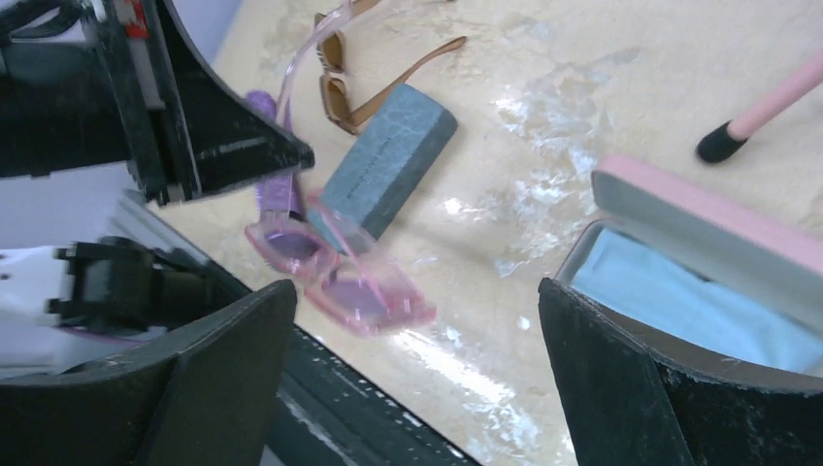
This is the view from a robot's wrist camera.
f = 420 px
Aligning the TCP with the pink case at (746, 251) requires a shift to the right.
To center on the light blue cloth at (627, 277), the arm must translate right.
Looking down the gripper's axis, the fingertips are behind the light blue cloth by 0.09 meters.
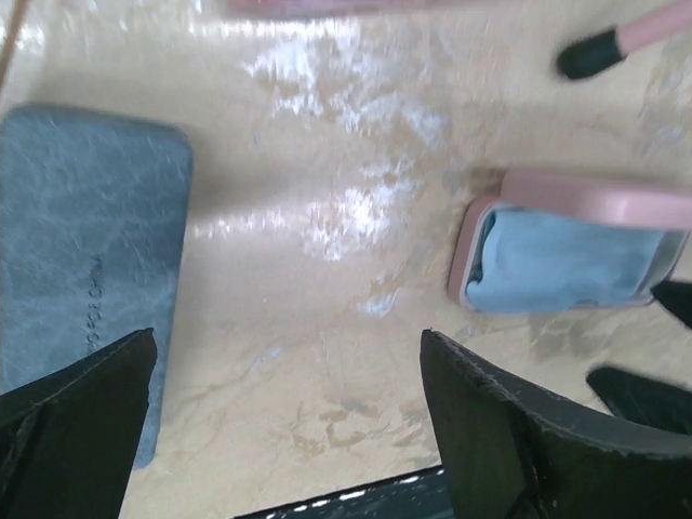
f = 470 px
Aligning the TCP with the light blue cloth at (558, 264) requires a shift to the right.
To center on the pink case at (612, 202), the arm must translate right.
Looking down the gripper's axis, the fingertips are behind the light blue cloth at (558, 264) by 0.11 meters.
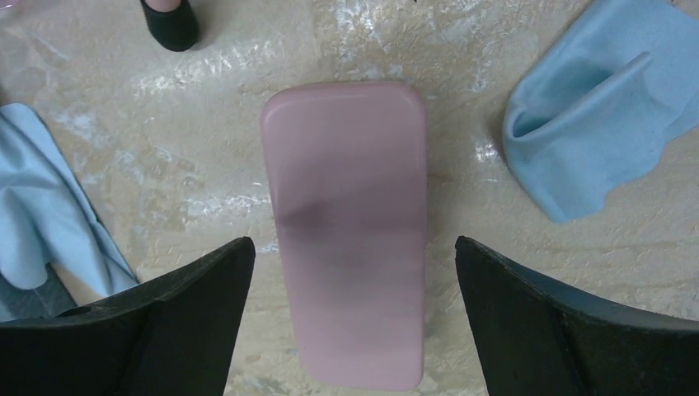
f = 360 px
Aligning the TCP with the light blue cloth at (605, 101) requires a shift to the right.
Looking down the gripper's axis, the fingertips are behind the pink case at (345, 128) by 0.04 meters.
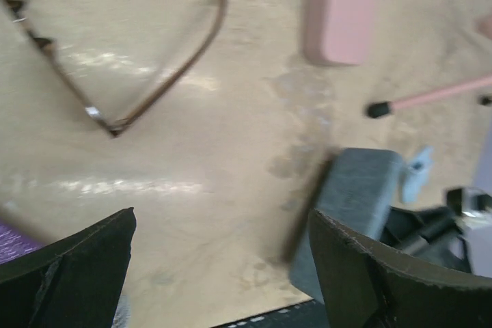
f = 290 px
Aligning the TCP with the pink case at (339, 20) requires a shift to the right.
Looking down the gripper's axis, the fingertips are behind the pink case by 0.20 meters.
